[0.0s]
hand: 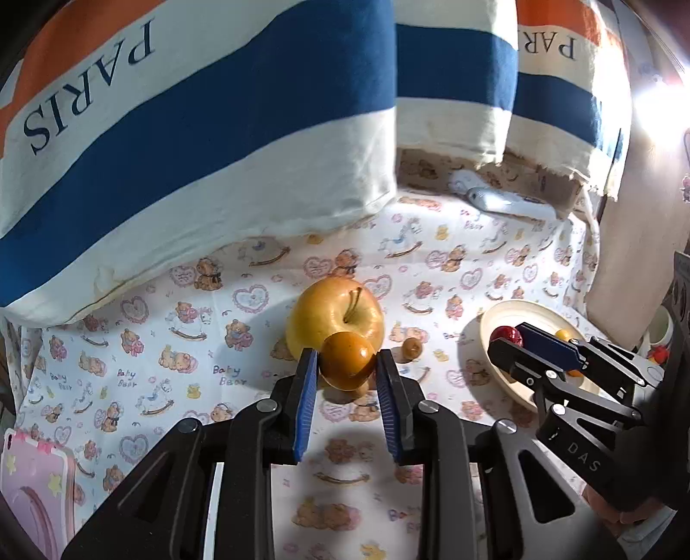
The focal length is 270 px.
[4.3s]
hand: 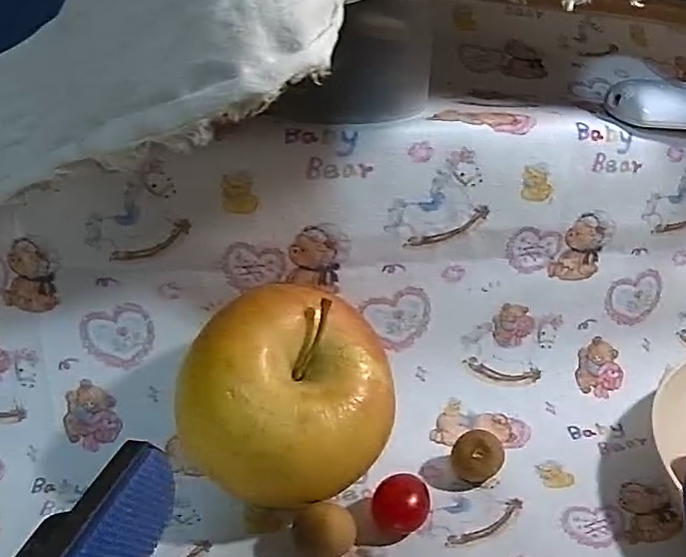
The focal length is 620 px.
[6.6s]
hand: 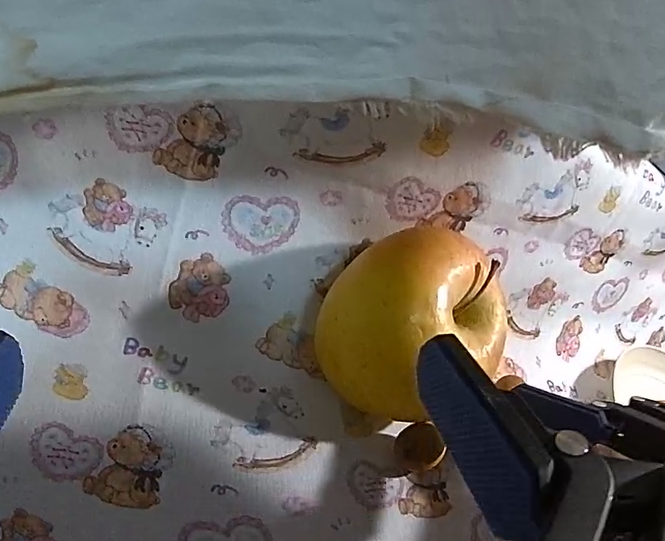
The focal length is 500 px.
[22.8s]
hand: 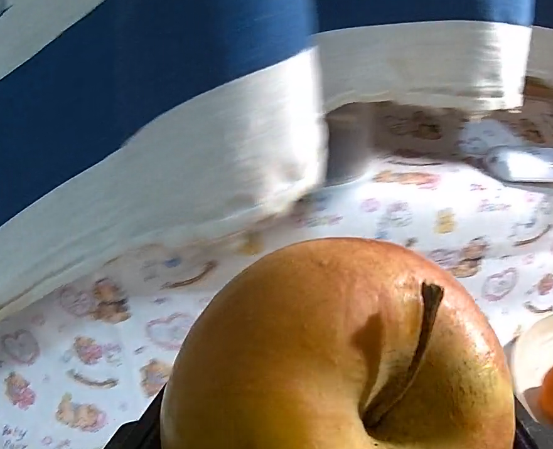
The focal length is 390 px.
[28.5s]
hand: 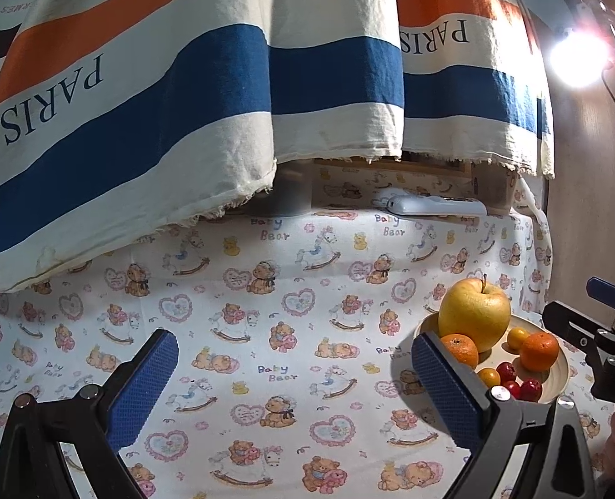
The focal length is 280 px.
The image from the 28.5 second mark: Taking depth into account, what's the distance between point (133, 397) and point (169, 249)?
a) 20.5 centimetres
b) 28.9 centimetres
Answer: a
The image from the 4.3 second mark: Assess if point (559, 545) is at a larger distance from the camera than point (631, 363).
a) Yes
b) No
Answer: b
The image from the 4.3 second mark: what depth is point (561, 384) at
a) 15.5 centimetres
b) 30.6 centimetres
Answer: b
